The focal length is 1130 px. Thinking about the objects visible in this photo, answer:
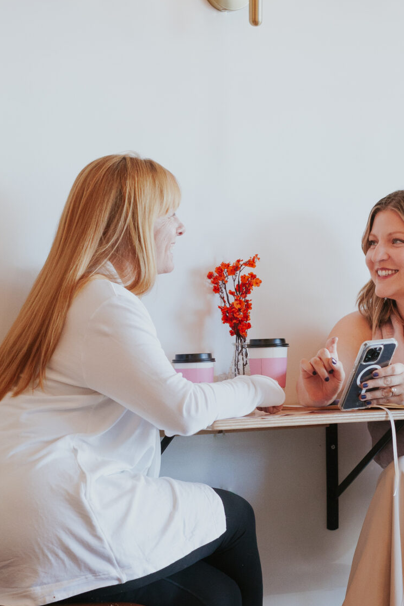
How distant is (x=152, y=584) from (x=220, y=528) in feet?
0.59

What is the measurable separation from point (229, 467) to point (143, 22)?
1.06 meters

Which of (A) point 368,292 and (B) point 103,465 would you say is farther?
(A) point 368,292

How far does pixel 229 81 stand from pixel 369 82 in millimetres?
372

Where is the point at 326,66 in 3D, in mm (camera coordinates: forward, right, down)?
(2810, 308, -583)

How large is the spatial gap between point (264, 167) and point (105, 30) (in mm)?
483

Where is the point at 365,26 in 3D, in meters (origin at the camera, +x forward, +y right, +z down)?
(2.85, 0.41, -0.69)

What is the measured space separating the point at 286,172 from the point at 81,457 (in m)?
0.96

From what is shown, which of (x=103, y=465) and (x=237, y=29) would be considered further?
(x=237, y=29)

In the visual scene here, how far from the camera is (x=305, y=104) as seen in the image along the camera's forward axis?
2787 mm

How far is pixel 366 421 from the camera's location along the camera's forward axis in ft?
8.37

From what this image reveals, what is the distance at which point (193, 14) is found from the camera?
2.72 m

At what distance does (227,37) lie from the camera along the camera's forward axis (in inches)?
108

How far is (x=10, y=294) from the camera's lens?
8.40 ft

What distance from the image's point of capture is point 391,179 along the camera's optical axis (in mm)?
2844

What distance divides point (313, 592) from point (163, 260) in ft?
2.96

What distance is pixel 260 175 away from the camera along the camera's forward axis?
2738mm

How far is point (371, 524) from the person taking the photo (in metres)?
2.34

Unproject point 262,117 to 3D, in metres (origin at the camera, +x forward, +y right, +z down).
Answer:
(2.75, 0.15, -0.45)

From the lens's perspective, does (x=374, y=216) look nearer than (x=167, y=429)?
No

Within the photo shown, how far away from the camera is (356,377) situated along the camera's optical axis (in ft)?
7.61
